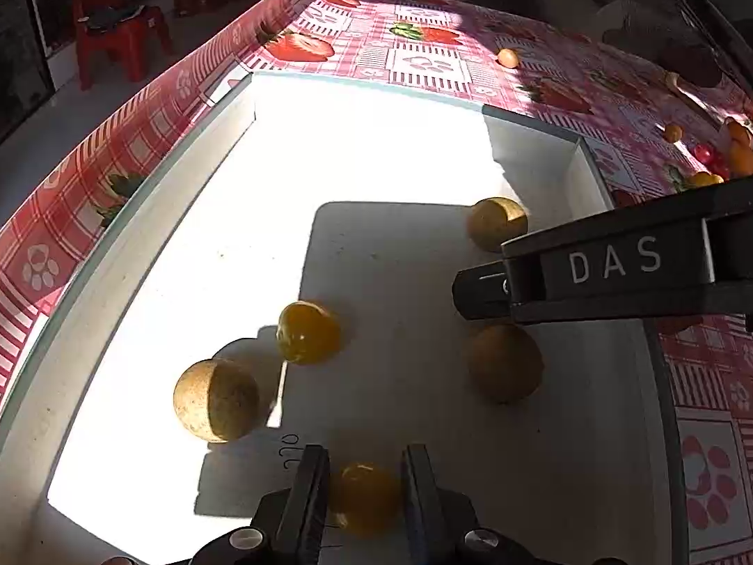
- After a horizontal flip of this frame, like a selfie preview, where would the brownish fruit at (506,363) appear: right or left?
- Left
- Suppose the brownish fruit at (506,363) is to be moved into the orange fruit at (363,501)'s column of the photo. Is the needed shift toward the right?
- No
